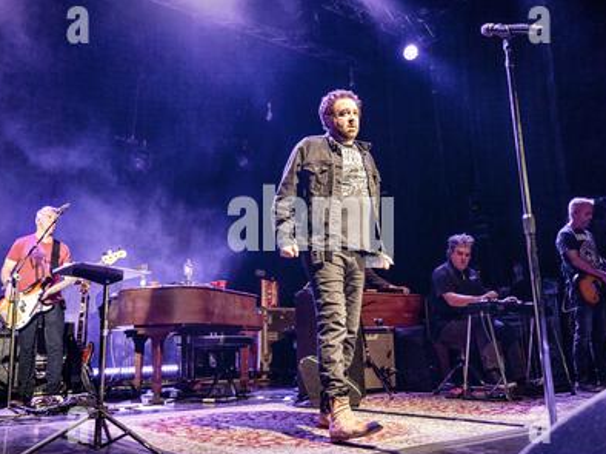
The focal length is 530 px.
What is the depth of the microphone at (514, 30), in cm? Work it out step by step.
Opposite edges: (480, 30), (542, 31)
True size across the view ≈ 35.2 cm
Size in the image = √((542 - 480)² + (31 - 30)²) = 62 px
Distance = focal length × true size / size in the image = 530 × 35.2 / 62 = 300.9 cm
